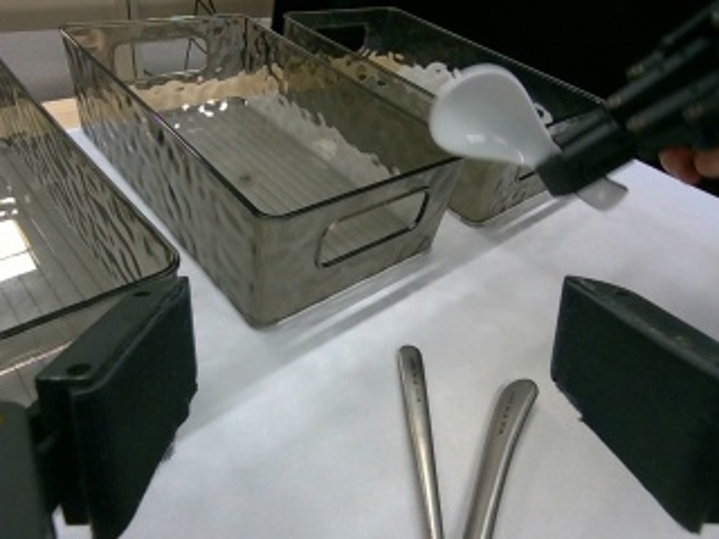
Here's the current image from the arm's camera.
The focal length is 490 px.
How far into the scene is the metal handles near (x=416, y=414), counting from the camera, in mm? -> approx. 239 mm
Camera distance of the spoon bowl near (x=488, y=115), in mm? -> approx. 231 mm
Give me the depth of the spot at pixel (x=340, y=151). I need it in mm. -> approx. 386 mm
